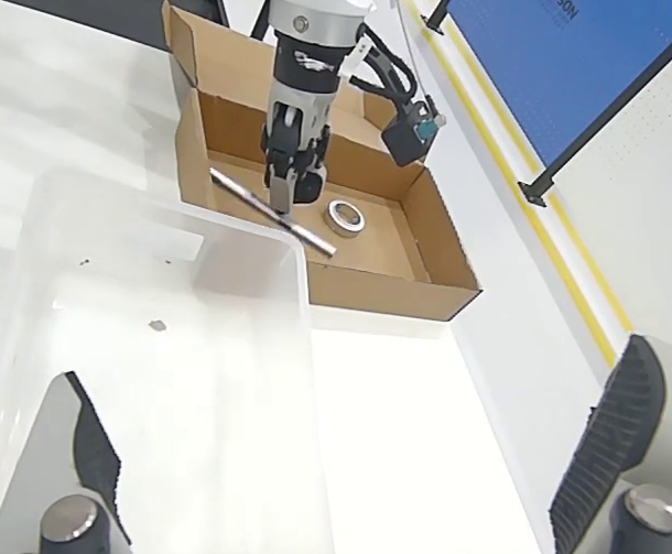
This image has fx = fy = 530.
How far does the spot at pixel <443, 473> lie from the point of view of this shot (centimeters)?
Approximately 50.0 cm.
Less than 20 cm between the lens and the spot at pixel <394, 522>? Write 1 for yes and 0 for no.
0
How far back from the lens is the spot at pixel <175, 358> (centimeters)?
43.7 cm, roughly.
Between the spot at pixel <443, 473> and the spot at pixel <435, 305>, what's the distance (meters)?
Looks like 0.195 m.
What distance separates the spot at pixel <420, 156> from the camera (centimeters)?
It's 48.0 cm away.
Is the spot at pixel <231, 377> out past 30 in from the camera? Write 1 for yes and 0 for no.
0
